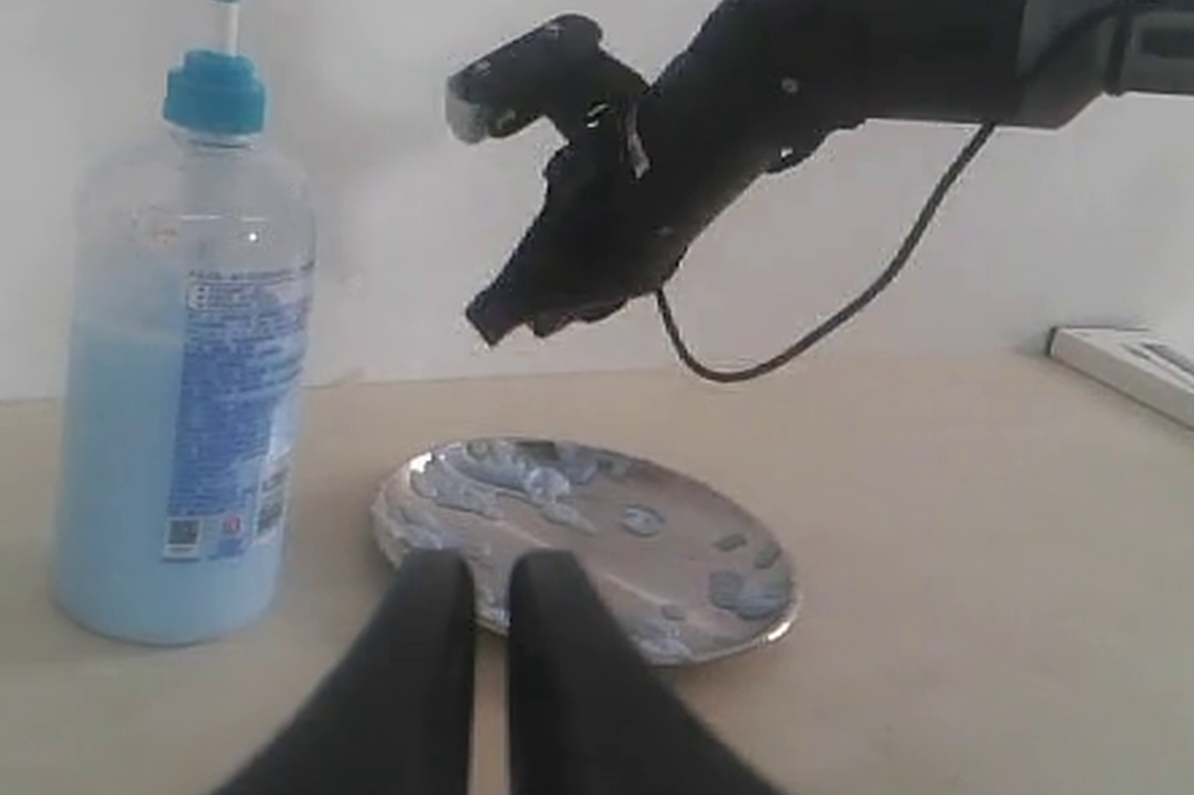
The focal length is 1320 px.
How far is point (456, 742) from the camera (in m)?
0.08
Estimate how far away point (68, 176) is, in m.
0.67
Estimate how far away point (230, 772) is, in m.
0.46
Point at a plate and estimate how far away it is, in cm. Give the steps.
Position in the image: (704, 537)
Edges: (372, 503), (800, 590)
Size in pixels = sqrt((800 - 372)^2 + (590 - 503)^2) = 437 px
Real size ≈ 20.3 cm
Depth = focal length * real size / size in pixels = 1320 * 20.3 / 437 = 61.3 cm
